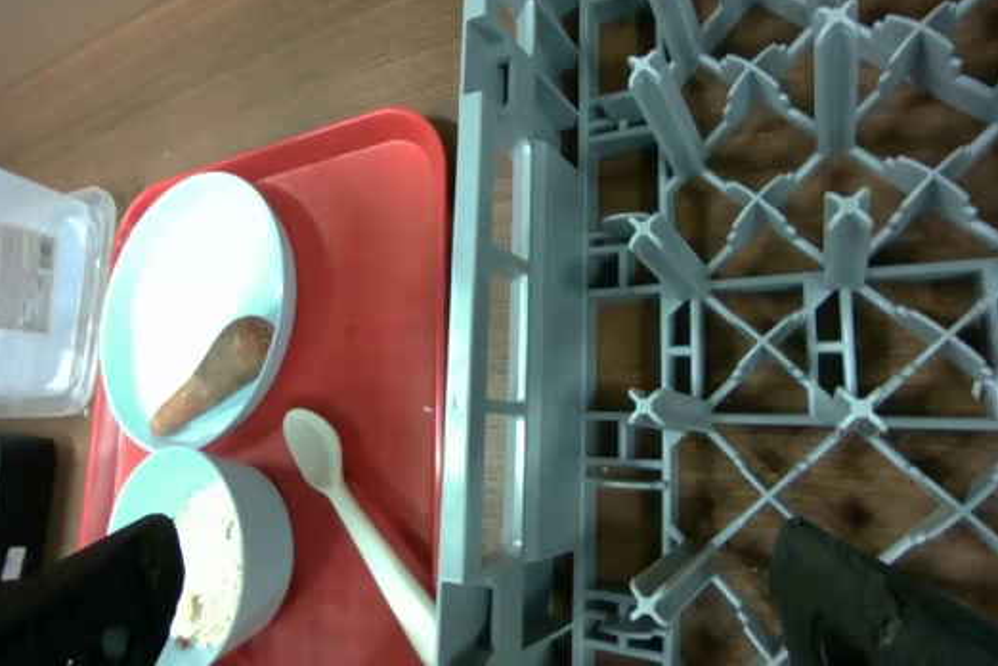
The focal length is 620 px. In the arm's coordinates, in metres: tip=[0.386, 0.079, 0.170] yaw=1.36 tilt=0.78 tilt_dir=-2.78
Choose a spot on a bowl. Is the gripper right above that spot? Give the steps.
Bowl: pixel (178, 471)
Spot straight below the gripper: (686, 489)
Offset right in the picture ~ -0.271 m
Offset up in the picture ~ 0.001 m
Picture right, in the arm's axes = (cos(yaw), sin(yaw)) = (cos(1.36), sin(1.36)) = (0.209, 0.978)
Picture up, in the arm's axes = (-sin(yaw), cos(yaw)) = (-0.978, 0.209)
Move = offset right * picture right + offset up * picture up = -0.271 * (0.209, 0.978) + 0.001 * (-0.978, 0.209) = (-0.058, -0.265) m
New position = tip + move = (0.386, 0.079) + (-0.058, -0.265) = (0.328, -0.186) m
Distance to move = sqrt((-0.058)**2 + (-0.265)**2) = 0.271 m
Lined up (within 0.02 m)? 0.271 >= 0.02, so no
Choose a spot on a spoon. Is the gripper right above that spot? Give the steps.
Spoon: pixel (314, 443)
Spot straight below the gripper: (686, 489)
Offset right in the picture ~ -0.192 m
Offset up in the picture ~ 0.018 m
Picture right, in the arm's axes = (cos(yaw), sin(yaw)) = (cos(1.36), sin(1.36)) = (0.209, 0.978)
Picture up, in the arm's axes = (-sin(yaw), cos(yaw)) = (-0.978, 0.209)
Move = offset right * picture right + offset up * picture up = -0.192 * (0.209, 0.978) + 0.018 * (-0.978, 0.209) = (-0.058, -0.184) m
New position = tip + move = (0.386, 0.079) + (-0.058, -0.184) = (0.328, -0.105) m
Distance to move = sqrt((-0.058)**2 + (-0.184)**2) = 0.193 m
Lined up (within 0.02 m)? 0.193 >= 0.02, so no
